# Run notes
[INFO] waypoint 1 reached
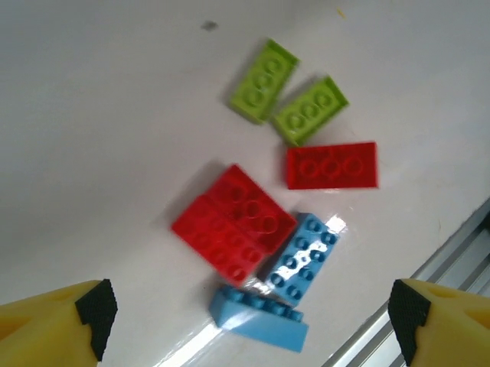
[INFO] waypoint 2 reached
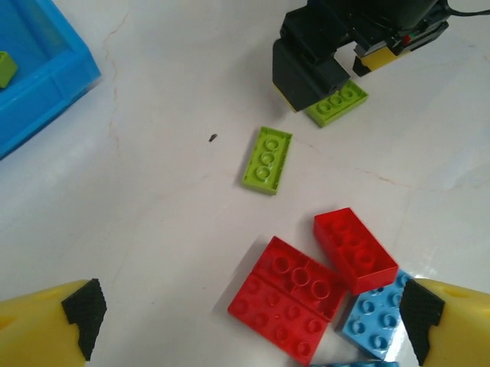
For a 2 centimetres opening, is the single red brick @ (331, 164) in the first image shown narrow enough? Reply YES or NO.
NO.
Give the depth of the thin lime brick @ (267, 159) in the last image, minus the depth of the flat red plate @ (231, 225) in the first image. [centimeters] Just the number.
7.0
